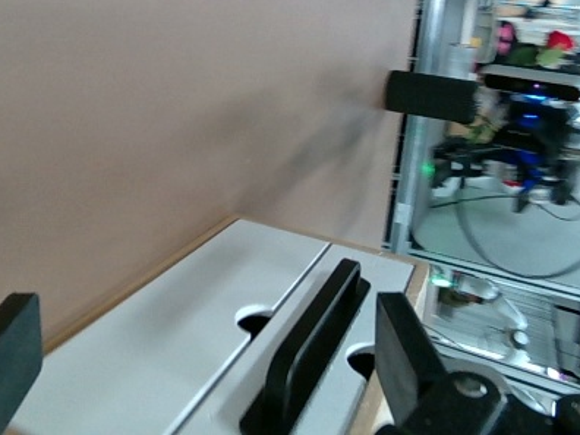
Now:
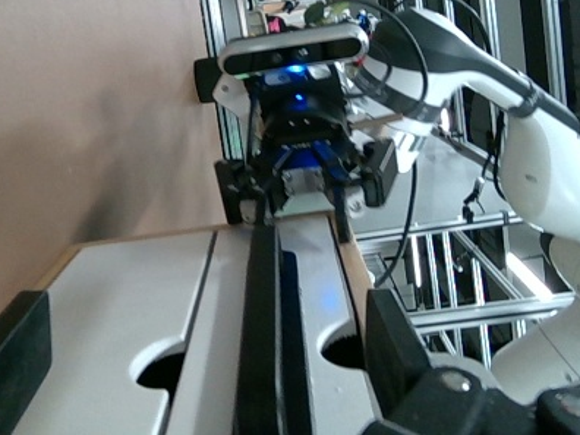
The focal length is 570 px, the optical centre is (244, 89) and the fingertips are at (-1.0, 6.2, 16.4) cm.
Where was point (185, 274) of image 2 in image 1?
[294, 267]
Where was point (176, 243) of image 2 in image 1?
[300, 242]
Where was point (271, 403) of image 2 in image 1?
[289, 364]
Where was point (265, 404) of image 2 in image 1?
[286, 363]
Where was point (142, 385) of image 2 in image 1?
[239, 327]
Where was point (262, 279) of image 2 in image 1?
[330, 290]
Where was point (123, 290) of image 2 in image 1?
[253, 262]
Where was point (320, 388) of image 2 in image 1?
[332, 374]
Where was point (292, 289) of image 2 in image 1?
[353, 307]
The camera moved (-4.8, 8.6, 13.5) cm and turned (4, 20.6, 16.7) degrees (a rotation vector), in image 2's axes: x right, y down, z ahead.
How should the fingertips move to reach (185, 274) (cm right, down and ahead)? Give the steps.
Same point in image 1: (294, 267)
Lens distortion: small
Corrected for the turn = (294, 267) rotated by (-4, -20.6, -16.7) degrees = (145, 323)
Parallax in y = 323 - 274 = 49 px
Pixels from centre = 323 - 89 = 234 px
Depth = (focal length * move down - pixels from centre * move ahead) / parallax = (570 * 8.6 - 234 * 13.5) / 49 = (4902 - 3159) / 49 = 1743 / 49 = 35.6 cm
Right of the camera = (x - centre x) * depth / focal length = (185 - 244) * 35.6 / 570 = -3.7 cm
Down from the camera = (y - centre y) * depth / focal length = (274 - 89) * 35.6 / 570 = 11.6 cm
From the fingertips = (right, down, depth) - fingertips = (-3.7, 11.6, 35.6) - (-1.0, 6.2, 16.4) = (-2.7, 5.4, 19.2) cm
Between the fingers? no
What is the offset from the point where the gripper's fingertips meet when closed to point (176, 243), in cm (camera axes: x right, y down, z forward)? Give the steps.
Same point in image 1: (300, 242)
Lens distortion: small
Corrected for the turn = (300, 242) rotated by (-4, -20.6, -16.7) degrees = (144, 295)
Parallax in y = 295 - 243 = 52 px
Pixels from centre = 295 - 89 = 206 px
Depth = (focal length * move down - pixels from centre * move ahead) / parallax = (570 * 8.6 - 206 * 13.5) / 52 = (4902 - 2781) / 52 = 2121 / 52 = 40.8 cm
Right of the camera = (x - centre x) * depth / focal length = (176 - 244) * 40.8 / 570 = -4.9 cm
Down from the camera = (y - centre y) * depth / focal length = (243 - 89) * 40.8 / 570 = 11.0 cm
From the fingertips = (right, down, depth) - fingertips = (-4.9, 11.0, 40.8) - (-1.0, 6.2, 16.4) = (-3.9, 4.8, 24.4) cm
Between the fingers? no
